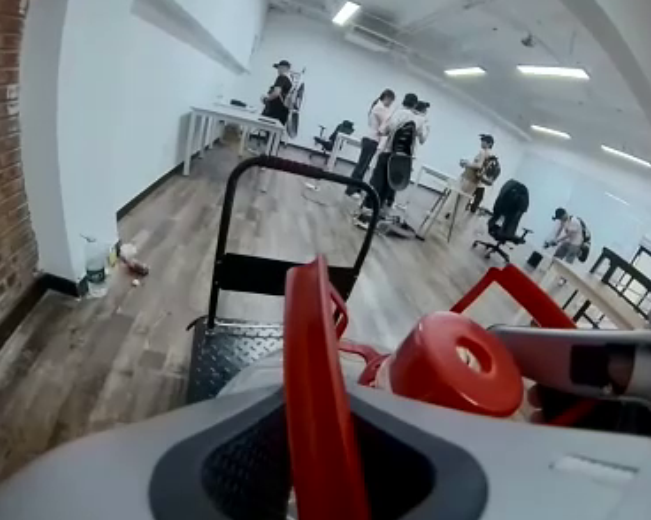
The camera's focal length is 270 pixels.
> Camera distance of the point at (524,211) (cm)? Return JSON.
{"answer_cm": 308.6}
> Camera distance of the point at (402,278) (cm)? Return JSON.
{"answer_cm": 218.7}
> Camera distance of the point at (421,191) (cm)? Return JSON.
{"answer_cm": 531.9}
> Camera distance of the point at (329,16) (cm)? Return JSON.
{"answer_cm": 423.2}
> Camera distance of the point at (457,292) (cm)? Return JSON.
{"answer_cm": 229.9}
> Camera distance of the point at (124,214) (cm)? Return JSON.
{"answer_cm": 158.4}
